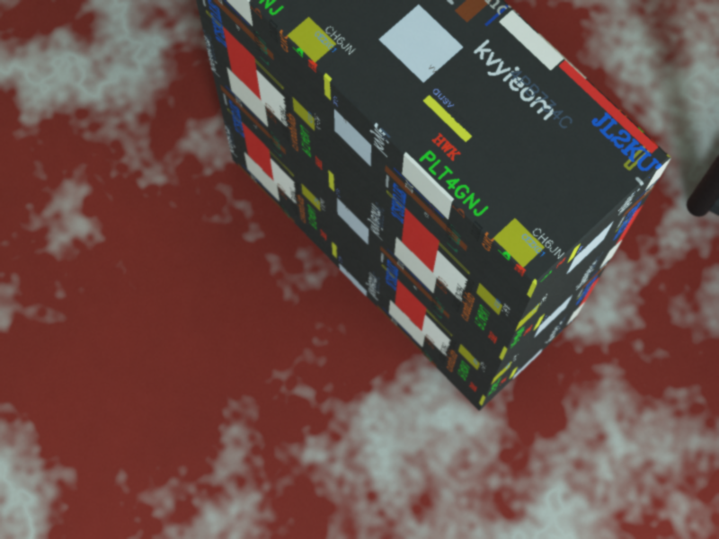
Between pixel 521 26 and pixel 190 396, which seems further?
pixel 190 396

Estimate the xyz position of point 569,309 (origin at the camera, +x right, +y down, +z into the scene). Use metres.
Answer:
(0.085, 0.016, 0.604)

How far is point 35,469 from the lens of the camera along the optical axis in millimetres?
648

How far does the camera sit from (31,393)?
2.157ft

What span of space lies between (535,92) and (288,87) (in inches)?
3.64

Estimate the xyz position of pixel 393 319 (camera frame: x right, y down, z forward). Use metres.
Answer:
(0.015, 0.022, 0.659)

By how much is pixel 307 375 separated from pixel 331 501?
0.186ft

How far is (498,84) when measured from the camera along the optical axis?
46.7cm

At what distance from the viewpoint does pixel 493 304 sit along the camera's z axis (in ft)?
1.659

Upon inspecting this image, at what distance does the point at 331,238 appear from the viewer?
638 mm

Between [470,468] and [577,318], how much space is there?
0.083 meters

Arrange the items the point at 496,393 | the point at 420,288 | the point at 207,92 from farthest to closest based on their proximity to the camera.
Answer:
1. the point at 207,92
2. the point at 496,393
3. the point at 420,288

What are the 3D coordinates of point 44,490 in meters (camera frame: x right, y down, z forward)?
(-0.136, 0.096, 0.646)

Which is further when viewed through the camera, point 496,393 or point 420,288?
point 496,393

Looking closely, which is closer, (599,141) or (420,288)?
(599,141)

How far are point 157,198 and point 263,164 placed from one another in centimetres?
6.8

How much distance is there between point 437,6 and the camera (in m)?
0.474

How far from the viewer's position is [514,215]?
17.92 inches

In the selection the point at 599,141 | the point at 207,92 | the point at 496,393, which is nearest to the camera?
the point at 599,141

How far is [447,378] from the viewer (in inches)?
25.94

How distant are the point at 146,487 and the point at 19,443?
0.195 ft

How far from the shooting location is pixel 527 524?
64.3 cm

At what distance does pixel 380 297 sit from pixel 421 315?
4.2cm
